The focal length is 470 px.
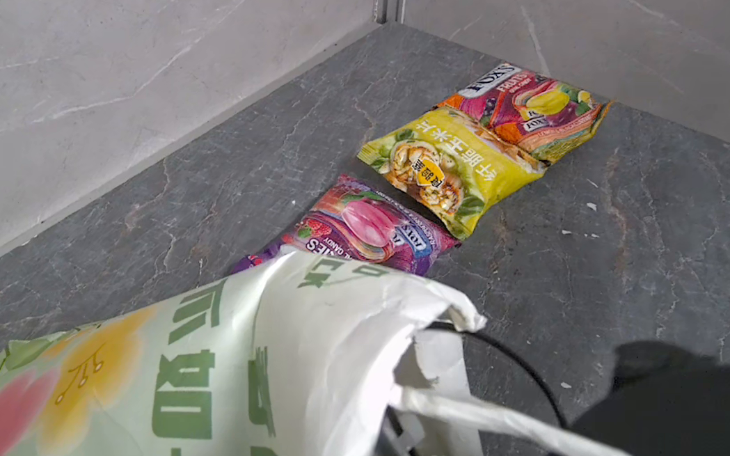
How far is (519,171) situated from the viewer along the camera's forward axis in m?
0.473

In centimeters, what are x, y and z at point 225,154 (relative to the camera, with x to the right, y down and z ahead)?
(-15.9, -7.7, 52.0)

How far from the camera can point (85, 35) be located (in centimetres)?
42.8

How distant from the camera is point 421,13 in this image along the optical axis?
0.781 meters

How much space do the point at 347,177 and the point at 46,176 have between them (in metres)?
0.308

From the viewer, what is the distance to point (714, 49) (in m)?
0.591

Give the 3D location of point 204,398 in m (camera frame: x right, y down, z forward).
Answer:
(-0.039, 0.039, 0.106)

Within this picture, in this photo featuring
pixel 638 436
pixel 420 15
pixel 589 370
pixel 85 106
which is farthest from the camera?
pixel 420 15

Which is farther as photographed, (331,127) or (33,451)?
(331,127)

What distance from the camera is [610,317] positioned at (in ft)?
1.312

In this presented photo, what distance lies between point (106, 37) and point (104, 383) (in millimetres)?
433

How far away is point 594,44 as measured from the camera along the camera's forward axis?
2.163ft

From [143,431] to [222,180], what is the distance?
0.406m

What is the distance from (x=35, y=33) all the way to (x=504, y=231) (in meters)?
0.455

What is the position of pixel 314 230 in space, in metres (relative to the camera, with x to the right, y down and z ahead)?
(-0.046, 0.002, 0.403)

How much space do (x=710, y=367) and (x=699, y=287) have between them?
1.351 ft

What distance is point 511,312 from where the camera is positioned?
1.302 ft

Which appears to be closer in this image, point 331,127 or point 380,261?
point 380,261

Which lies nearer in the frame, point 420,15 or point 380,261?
point 380,261

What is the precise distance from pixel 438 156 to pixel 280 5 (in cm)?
31.5

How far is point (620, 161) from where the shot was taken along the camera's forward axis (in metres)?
0.537

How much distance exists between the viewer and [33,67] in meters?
0.399

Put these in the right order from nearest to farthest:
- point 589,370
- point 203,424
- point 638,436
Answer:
point 638,436
point 203,424
point 589,370
